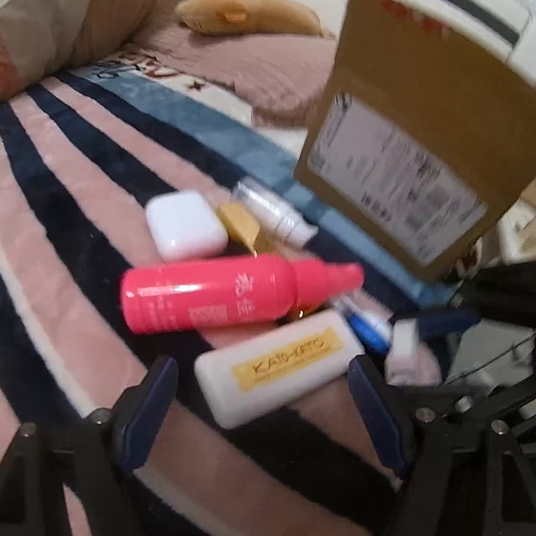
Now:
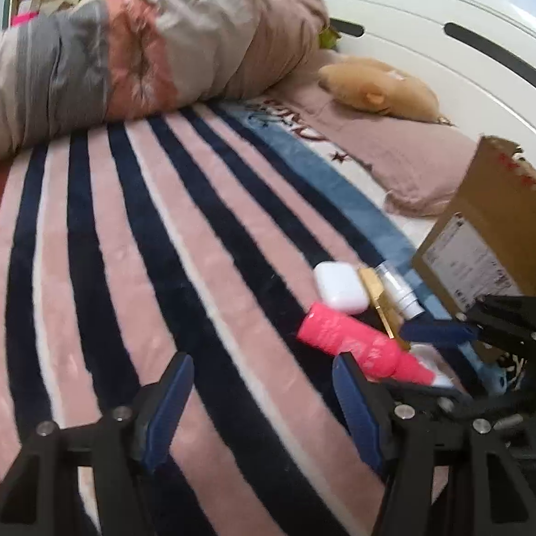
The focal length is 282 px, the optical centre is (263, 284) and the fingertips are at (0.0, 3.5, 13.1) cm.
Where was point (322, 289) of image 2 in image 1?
[156, 233]
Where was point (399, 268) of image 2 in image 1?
[275, 186]
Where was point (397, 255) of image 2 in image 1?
[272, 171]
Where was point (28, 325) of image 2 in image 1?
out of view
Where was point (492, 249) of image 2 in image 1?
[401, 126]
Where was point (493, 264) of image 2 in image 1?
[406, 147]
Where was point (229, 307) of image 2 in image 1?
[39, 295]
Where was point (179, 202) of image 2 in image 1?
[0, 184]
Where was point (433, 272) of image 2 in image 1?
[325, 180]
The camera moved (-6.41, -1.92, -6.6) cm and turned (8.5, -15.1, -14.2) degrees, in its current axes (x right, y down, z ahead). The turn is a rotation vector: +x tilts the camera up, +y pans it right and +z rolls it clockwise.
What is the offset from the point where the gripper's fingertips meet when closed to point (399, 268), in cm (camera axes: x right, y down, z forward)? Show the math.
Match in image 1: (275, 186)
Lens distortion: too large to triangulate
Depth by eye ≈ 28.9 cm
Right of the camera ≈ 15.2 cm
Down from the camera ≈ -1.8 cm
Offset = (right, down, depth) - fingertips = (15.2, -1.8, 28.9) - (0.0, 3.5, 13.1) = (15.2, -5.3, 15.8) cm
Between the fingers? no
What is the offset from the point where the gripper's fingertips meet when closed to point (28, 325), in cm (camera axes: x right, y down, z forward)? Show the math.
Match in image 1: out of view, so can't triangulate
Depth by eye ≈ 16.3 cm
Right of the camera ≈ -18.6 cm
Down from the camera ≈ 3.2 cm
Offset = (right, down, depth) - fingertips = (-18.6, 3.2, 16.3) - (0.0, 3.5, 13.1) = (-18.6, -0.3, 3.2) cm
Between the fingers? no
